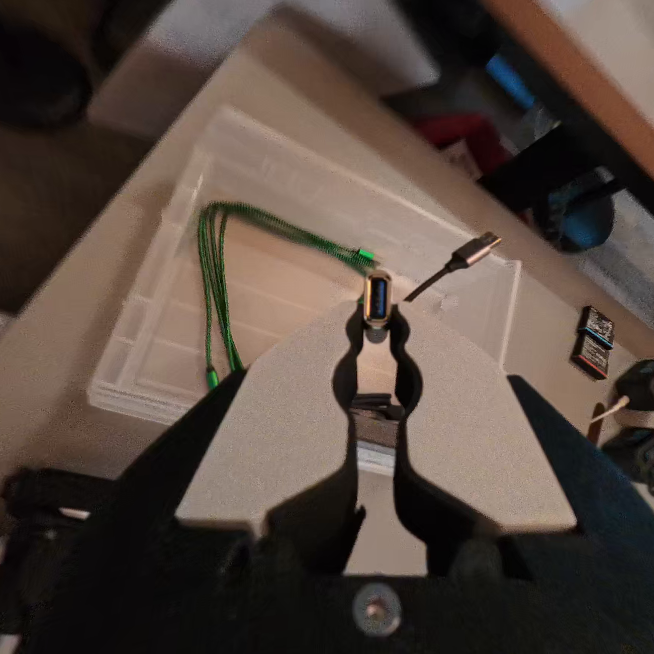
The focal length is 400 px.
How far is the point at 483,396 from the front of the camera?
0.085 m

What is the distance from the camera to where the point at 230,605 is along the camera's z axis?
0.052m

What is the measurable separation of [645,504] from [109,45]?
1.357 meters

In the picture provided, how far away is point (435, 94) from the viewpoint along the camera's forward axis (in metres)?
1.354

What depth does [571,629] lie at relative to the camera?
45 mm

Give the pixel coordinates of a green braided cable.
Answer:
(220,259)

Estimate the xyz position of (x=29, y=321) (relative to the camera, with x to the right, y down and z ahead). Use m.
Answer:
(-0.216, -0.003, 0.338)

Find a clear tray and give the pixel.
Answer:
[141, 374]

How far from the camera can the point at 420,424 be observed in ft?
0.264

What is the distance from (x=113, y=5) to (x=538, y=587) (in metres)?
1.311

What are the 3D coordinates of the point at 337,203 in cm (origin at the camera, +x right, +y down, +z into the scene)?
(1.4, -10.5, 35.0)

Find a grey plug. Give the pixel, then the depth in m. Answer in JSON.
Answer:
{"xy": [475, 252], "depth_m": 0.204}

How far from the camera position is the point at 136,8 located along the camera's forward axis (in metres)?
1.105

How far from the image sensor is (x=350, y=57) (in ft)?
1.830

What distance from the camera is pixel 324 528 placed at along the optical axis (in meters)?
0.073

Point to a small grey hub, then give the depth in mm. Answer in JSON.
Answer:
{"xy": [377, 295], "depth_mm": 125}

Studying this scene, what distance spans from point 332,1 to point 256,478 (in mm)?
573
